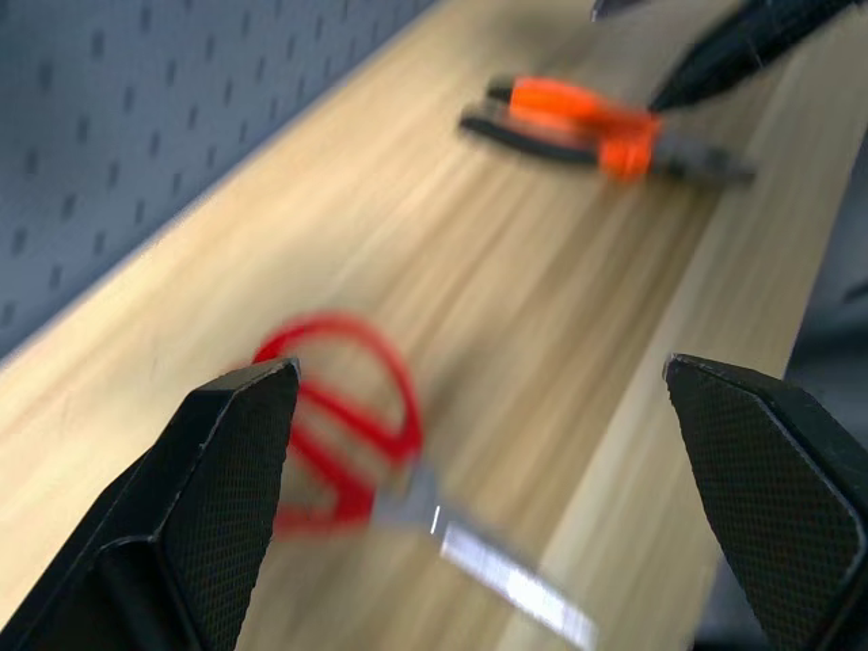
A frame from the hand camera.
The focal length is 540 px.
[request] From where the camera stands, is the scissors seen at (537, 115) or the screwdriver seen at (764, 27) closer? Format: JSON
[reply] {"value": "screwdriver"}
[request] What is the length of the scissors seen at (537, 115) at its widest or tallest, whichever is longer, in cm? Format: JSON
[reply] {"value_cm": 15.6}
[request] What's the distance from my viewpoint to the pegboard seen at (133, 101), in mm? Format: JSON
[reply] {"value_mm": 254}
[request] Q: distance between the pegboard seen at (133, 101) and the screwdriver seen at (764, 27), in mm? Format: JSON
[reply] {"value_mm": 273}
